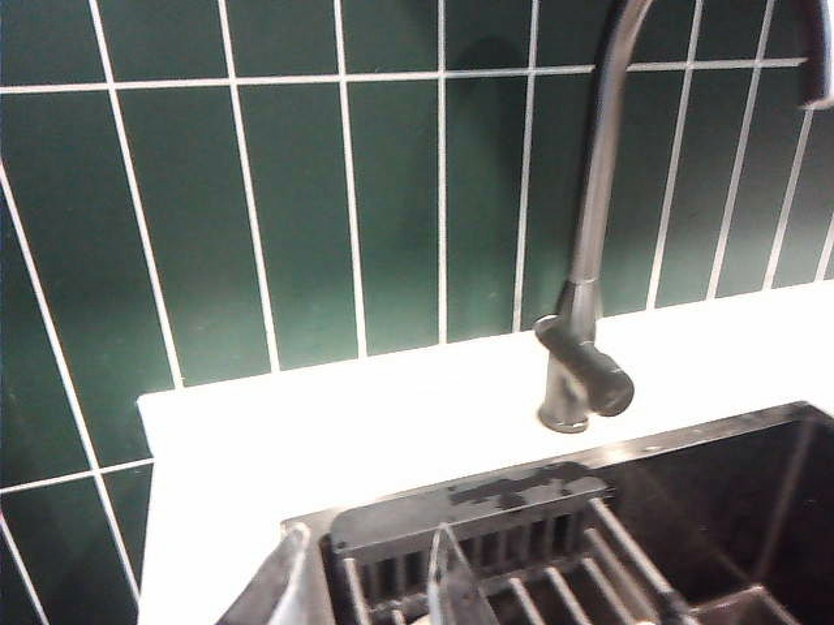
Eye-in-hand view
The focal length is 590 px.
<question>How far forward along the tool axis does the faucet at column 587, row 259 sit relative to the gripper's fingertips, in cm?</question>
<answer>Still 36 centimeters.</answer>
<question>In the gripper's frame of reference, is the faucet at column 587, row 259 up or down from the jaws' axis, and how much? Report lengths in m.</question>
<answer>Shift 0.11 meters down.</answer>
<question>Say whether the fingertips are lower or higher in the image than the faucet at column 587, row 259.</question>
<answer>The fingertips are lower in the image.</answer>
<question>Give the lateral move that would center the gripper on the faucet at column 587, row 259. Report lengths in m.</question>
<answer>Roughly 0.13 meters to the right.</answer>
